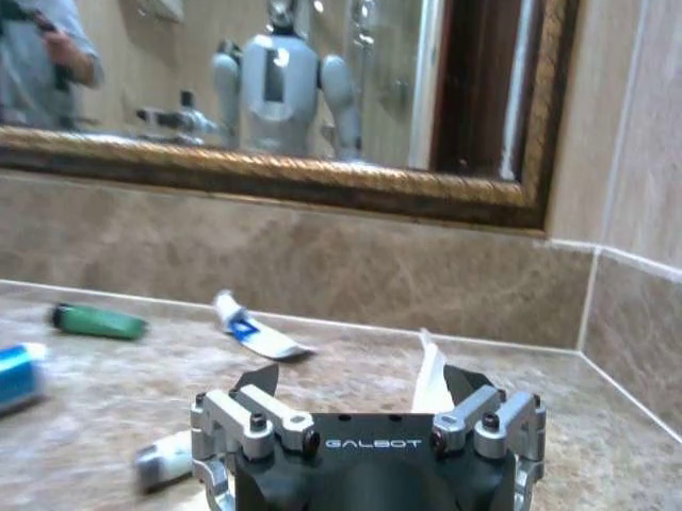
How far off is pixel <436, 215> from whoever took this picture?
49.1cm.

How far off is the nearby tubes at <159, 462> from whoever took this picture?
23.9cm.

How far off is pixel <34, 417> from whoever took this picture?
29.1cm.

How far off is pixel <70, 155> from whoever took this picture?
49.1cm.

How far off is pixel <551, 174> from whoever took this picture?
47.5cm.

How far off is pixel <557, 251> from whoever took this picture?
48.9cm.

